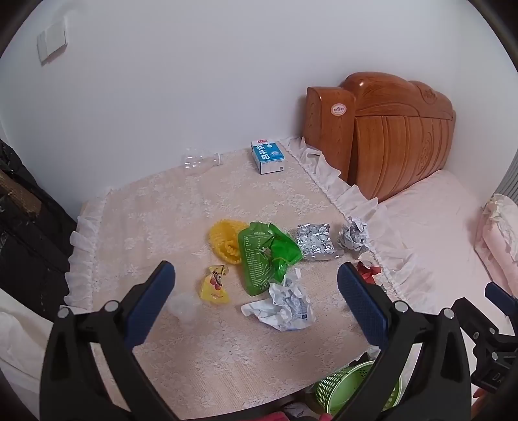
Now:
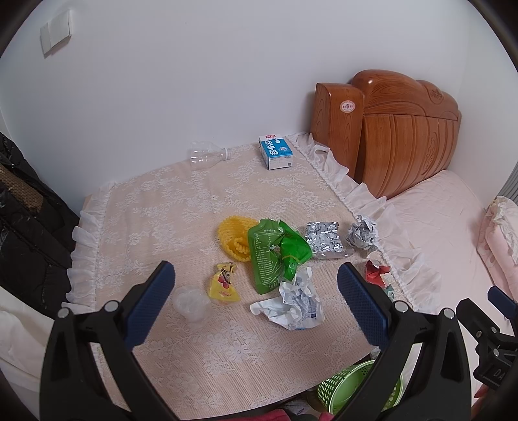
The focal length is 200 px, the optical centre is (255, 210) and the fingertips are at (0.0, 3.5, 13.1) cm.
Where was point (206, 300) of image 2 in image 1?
[197, 302]
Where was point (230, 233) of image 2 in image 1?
[222, 237]
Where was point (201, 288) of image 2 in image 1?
[192, 290]
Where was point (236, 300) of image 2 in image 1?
[227, 301]
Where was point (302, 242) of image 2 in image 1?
[292, 244]
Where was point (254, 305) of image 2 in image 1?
[245, 307]
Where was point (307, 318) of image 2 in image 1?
[297, 319]
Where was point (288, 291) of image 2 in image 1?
[278, 293]
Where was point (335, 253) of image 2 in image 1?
[325, 255]
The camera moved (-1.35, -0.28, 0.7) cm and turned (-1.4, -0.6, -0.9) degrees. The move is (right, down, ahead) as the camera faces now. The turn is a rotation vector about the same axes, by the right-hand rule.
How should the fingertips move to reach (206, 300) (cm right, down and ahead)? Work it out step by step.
In image 1: (197, 302)
Lens distortion: too large to triangulate
Estimated depth ~ 28.5 cm
Right of the camera ~ -7.9 cm
Down from the camera ~ 14.2 cm
Offset = (right, down, depth) - fingertips = (-7.9, 14.2, 28.5) - (0.0, 3.5, 13.1) = (-7.9, 10.7, 15.4) cm
Between the fingers? no
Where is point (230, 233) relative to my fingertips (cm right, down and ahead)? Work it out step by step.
In image 1: (222, 237)
Lens distortion: small
With the camera's turn undone = (222, 237) rotated by (1.4, 0.6, 0.9) degrees = (224, 231)
Shift in x = 224 - 230 = -6 px, too small to triangulate
Estimated depth ~ 32.5 cm
Right of the camera = (x - centre x) * depth / focal length = (230 - 255) * 32.5 / 200 = -4.1 cm
Down from the camera = (y - centre y) * depth / focal length = (233 - 210) * 32.5 / 200 = 3.7 cm
Offset = (right, down, depth) - fingertips = (-4.1, 3.7, 32.5) - (0.0, 3.5, 13.1) = (-4.1, 0.2, 19.4) cm
Between the fingers? no
